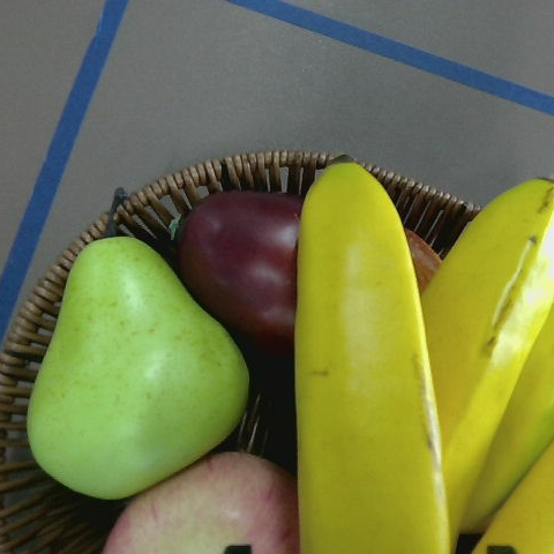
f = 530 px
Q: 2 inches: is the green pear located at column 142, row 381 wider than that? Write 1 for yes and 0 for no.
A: 1
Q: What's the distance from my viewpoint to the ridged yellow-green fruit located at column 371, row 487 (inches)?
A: It's roughly 5.1 inches from the lens.
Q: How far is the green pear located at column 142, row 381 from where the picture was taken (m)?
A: It's 0.171 metres away.
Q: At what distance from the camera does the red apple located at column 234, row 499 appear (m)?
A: Roughly 0.170 metres from the viewpoint.
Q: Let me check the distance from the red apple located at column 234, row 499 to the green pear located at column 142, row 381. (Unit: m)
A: 0.048 metres or so.
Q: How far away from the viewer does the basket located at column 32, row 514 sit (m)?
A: 0.203 metres or so.
